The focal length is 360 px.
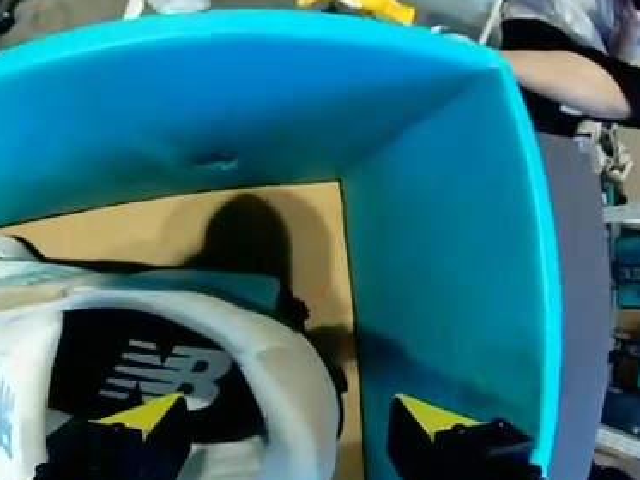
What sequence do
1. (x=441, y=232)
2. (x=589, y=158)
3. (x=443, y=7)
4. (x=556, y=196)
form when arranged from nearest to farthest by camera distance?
(x=441, y=232)
(x=556, y=196)
(x=589, y=158)
(x=443, y=7)

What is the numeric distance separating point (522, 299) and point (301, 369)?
0.064 metres

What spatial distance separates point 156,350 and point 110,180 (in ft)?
0.246

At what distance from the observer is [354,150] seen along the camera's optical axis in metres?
0.155

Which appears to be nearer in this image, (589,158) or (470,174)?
(470,174)

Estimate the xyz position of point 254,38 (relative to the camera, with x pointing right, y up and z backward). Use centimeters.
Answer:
(-1.3, 4.2, -6.6)

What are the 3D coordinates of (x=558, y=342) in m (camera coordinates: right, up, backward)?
(0.066, -0.026, -0.080)

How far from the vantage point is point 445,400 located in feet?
0.408

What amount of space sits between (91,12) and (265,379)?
1.395 metres

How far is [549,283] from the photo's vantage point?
0.080 metres

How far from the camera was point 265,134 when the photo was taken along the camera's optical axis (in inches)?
4.85

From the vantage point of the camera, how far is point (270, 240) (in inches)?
7.71

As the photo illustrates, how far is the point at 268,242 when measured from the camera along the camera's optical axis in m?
0.195

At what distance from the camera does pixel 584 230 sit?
0.298 metres

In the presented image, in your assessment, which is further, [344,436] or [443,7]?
[443,7]

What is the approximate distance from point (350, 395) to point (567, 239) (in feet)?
0.831

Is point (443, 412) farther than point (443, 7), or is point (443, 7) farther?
point (443, 7)

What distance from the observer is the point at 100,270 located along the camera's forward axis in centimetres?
16.8

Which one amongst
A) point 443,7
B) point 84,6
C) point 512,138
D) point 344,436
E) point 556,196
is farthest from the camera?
point 443,7

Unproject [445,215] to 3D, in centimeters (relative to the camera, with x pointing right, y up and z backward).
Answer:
(4.3, 0.9, -11.9)

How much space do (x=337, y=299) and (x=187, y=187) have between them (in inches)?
4.03

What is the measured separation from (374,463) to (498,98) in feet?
0.663

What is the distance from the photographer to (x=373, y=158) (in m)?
0.166
